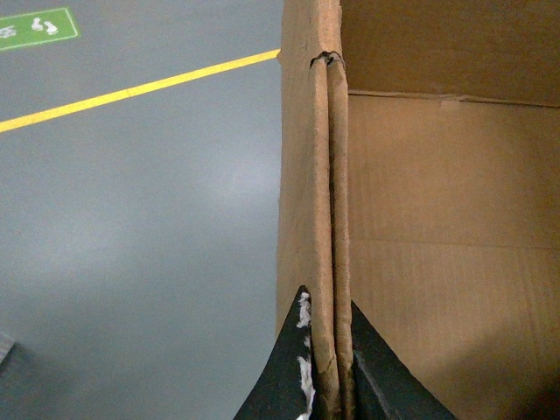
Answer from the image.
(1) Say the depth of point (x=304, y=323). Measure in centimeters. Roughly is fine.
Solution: Somewhere near 8 cm.
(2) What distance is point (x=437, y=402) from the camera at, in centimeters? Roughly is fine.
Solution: 6 cm, roughly.
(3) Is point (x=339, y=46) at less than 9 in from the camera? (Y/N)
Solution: Y.
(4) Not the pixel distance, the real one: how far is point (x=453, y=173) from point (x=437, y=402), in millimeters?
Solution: Around 280 mm, point to point.
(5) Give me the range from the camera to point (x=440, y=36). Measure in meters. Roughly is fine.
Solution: Approximately 0.26 m.
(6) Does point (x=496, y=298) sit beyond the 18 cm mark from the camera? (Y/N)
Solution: Y.
